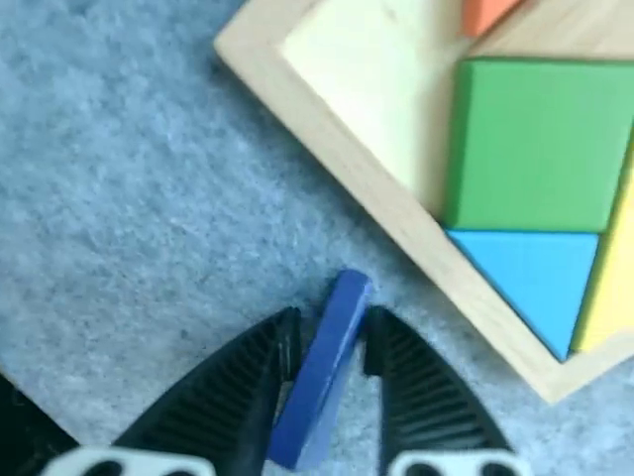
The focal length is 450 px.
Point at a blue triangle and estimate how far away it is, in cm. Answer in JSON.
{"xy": [538, 270], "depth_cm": 10.0}
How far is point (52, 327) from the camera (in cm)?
11.8
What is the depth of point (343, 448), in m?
0.13
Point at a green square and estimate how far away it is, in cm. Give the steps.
Position in the image: (542, 128)
Edges: (537, 230), (541, 60)
Size in pixels = √((541 − 537)² + (230 − 60)²) = 170 px
True size ≈ 3.4 cm
Depth = focal length × true size / size in pixels = 450 × 3.4 / 170 = 9.0 cm
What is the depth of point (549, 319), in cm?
10.5
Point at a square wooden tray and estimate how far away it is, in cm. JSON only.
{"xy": [353, 73], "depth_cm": 9.1}
